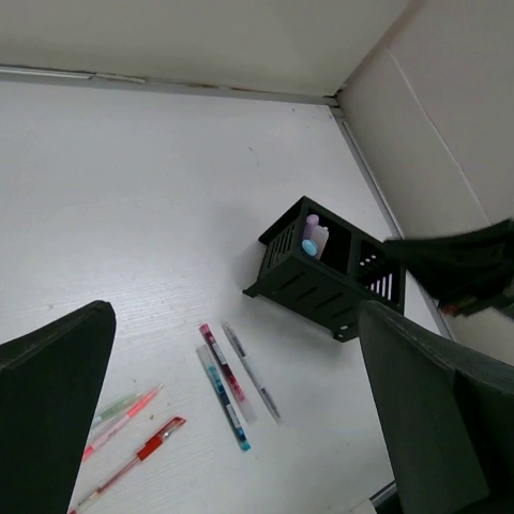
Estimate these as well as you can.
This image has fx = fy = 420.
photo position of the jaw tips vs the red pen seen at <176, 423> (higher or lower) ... higher
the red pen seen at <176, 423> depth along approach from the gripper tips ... 8.0 cm
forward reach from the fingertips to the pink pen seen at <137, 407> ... 9.2 cm
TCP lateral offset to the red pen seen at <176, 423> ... left 8.2 cm
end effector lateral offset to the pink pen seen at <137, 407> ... left 12.4 cm
